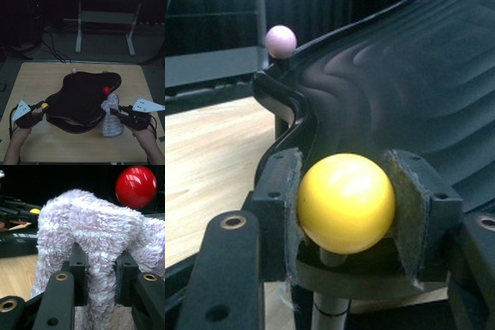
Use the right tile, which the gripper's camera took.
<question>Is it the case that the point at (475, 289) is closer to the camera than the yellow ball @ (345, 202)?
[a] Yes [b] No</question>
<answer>[a]</answer>
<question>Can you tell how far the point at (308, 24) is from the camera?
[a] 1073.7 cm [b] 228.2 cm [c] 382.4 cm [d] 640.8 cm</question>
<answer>[b]</answer>
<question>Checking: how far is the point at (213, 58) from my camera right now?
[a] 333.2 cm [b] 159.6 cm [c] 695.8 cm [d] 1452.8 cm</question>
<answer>[b]</answer>
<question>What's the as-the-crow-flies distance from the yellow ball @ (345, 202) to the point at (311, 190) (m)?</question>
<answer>0.011 m</answer>
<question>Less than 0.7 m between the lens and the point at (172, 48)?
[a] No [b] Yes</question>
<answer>[a]</answer>
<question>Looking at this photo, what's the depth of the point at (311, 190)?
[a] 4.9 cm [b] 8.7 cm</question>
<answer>[b]</answer>
